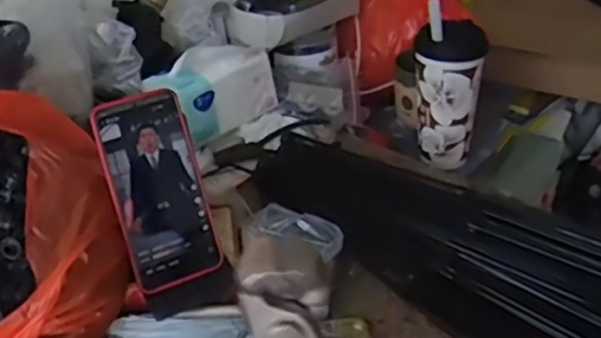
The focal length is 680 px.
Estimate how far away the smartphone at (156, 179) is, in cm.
58.4
